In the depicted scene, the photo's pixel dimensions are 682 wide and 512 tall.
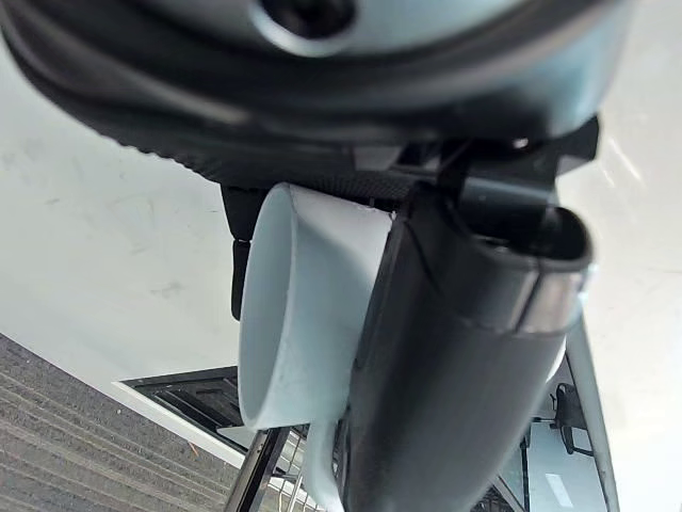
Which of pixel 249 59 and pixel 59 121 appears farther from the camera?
pixel 59 121

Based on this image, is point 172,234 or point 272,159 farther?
point 172,234

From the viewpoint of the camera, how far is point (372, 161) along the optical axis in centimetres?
6.7

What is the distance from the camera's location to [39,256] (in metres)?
0.309

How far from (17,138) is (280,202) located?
22.9 cm

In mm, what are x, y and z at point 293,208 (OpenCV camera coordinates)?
(-17, -17, 91)

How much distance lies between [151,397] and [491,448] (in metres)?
0.639

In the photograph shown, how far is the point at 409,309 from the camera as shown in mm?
61

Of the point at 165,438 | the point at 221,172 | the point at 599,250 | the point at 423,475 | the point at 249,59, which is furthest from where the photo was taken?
the point at 165,438

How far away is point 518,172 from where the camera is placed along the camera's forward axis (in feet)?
0.192

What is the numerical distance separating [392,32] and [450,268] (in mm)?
35

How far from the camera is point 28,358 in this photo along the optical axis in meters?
0.532

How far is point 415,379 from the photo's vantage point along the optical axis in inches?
2.45

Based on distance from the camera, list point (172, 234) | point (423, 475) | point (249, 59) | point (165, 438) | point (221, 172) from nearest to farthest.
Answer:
point (249, 59), point (423, 475), point (221, 172), point (172, 234), point (165, 438)

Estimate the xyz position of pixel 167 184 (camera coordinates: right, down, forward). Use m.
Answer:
(-0.119, -0.054, 0.206)

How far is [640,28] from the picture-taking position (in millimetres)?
105

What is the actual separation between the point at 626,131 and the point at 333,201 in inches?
4.82

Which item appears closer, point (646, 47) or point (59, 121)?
point (646, 47)

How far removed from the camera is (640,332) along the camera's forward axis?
0.197 m

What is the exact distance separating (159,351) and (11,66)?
12.52 inches

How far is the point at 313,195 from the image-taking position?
9.9 centimetres

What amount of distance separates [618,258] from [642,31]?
0.106 metres

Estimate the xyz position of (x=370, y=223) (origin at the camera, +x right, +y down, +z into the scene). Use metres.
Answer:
(0.005, -0.014, 0.102)
